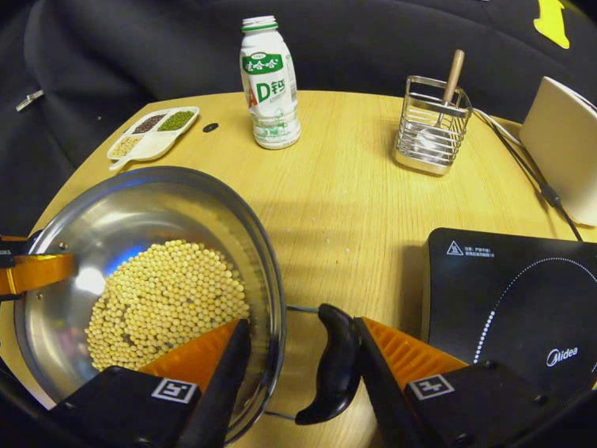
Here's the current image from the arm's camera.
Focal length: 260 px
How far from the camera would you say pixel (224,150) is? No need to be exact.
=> Roughly 34 cm.
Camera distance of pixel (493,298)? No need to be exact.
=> Close to 13 cm.
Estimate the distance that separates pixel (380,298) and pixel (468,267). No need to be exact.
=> ~8 cm
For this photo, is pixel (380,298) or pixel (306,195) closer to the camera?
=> Pixel (380,298), I think.
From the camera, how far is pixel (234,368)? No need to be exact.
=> About 10 cm from the camera.
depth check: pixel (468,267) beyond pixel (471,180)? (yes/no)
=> No.
